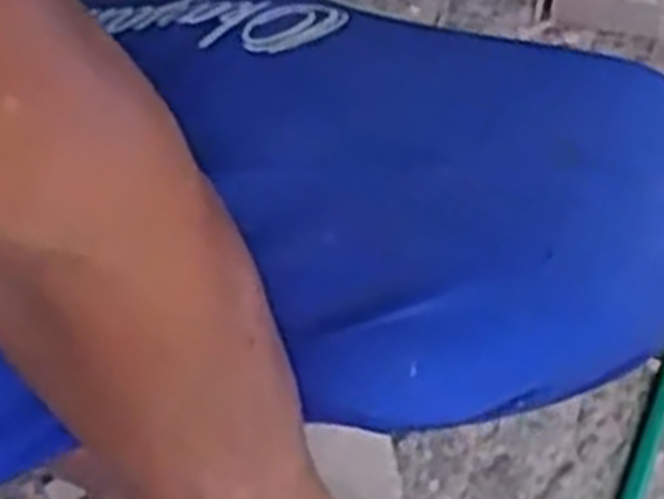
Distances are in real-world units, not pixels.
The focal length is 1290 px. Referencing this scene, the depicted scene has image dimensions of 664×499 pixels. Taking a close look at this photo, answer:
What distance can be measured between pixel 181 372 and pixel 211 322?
15 millimetres

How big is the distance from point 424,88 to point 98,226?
14.2 cm

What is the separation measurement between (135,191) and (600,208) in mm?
147

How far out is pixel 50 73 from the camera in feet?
0.933

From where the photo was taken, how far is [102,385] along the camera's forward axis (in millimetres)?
353

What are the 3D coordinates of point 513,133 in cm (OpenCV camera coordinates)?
(5.6, -3.6, 39.2)

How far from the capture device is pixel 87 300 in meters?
0.316

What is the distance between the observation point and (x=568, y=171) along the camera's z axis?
0.383 meters

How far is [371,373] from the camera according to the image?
0.432 metres

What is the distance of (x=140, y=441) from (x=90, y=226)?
9.4 cm

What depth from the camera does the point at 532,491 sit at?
667 millimetres

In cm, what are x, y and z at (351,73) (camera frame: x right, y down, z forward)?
(0.6, -5.8, 42.1)

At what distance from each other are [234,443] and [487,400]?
9.0 centimetres

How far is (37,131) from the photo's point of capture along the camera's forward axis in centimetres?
28.7

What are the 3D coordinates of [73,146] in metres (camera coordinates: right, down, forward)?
(-0.058, -0.023, 0.295)

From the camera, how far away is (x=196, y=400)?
0.357 metres

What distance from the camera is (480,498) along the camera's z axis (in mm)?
668

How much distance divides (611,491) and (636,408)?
4.6 centimetres
